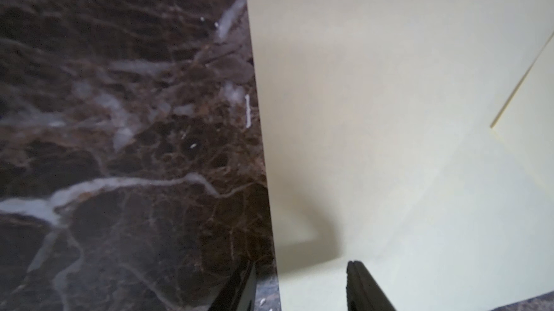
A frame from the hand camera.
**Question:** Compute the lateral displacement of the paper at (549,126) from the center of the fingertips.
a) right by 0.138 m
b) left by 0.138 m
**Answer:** a) right by 0.138 m

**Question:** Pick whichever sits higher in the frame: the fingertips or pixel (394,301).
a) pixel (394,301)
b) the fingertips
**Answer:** b) the fingertips

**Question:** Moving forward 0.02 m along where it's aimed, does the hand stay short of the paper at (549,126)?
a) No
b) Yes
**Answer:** b) Yes

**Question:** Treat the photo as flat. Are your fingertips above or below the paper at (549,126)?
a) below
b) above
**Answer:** a) below

